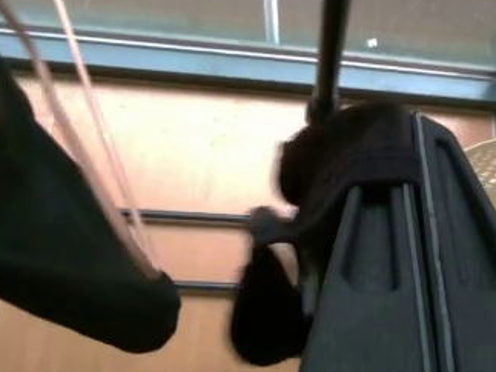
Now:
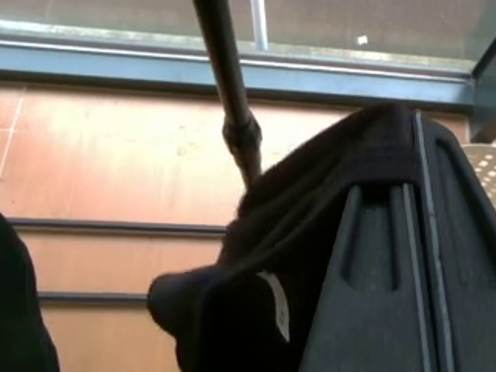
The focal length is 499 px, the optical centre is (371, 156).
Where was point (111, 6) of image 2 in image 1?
[151, 0]
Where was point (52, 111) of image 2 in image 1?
[90, 102]
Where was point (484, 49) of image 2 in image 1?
out of view
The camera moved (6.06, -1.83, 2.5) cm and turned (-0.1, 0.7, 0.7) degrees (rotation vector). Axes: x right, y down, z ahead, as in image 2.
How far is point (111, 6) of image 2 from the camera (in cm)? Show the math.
Same point in image 1: (151, 0)
Lens distortion: small
Corrected for the turn = (151, 0) rotated by (0.1, -0.7, -0.7) degrees = (142, 1)
Shift in x = 142 - 111 = 31 px
Pixels from centre = 142 - 371 = -229 px
Depth = (focal length * move right - pixels from centre * move ahead) / shift = (499 * 6.06 - (-229) * 2.5) / 31 = (3023.94 - (-572.5)) / 31 = 3596.44 / 31 = 116.0 cm
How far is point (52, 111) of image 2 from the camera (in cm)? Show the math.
Same point in image 1: (90, 102)
Lens distortion: small
Corrected for the turn = (90, 102) rotated by (0.1, -0.7, -0.7) degrees = (81, 104)
Shift in x = 81 - 52 = 29 px
Pixels from centre = 81 - 371 = -290 px
Depth = (focal length * move right - pixels from centre * move ahead) / shift = (499 * 6.06 - (-290) * 2.5) / 29 = (3023.94 - (-725)) / 29 = 3748.94 / 29 = 129.3 cm
